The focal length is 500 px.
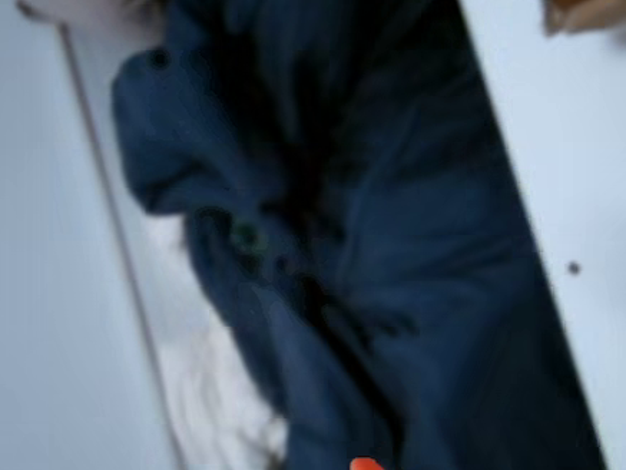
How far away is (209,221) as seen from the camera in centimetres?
89.7

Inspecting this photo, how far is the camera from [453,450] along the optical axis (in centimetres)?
46.1

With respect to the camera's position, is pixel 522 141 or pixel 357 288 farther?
pixel 357 288

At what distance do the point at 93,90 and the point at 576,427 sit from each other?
36.31 inches

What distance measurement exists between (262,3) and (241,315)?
1.912 ft

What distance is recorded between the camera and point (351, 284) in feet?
1.717

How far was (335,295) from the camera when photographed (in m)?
0.579

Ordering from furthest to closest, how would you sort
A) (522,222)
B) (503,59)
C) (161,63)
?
(161,63) > (522,222) > (503,59)

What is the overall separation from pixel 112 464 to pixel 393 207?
106.0 cm

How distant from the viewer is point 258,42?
48.4 cm

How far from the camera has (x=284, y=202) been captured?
1.725 feet

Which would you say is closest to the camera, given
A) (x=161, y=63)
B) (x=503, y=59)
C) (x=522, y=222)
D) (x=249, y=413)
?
(x=503, y=59)

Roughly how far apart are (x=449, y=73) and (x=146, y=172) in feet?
1.434

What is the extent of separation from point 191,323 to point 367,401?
703mm

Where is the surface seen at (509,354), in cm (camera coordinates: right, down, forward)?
(16.6, 10.1, 42.1)

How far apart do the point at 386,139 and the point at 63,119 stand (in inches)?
33.43

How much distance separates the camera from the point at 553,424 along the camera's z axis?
42.1 centimetres

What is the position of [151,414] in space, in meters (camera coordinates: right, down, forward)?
(-0.382, 0.424, 1.194)

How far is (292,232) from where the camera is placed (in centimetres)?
54.8

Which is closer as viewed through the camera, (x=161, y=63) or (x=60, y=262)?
(x=161, y=63)

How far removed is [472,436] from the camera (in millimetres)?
454

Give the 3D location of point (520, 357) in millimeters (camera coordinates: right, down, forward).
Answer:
(174, 102, 417)
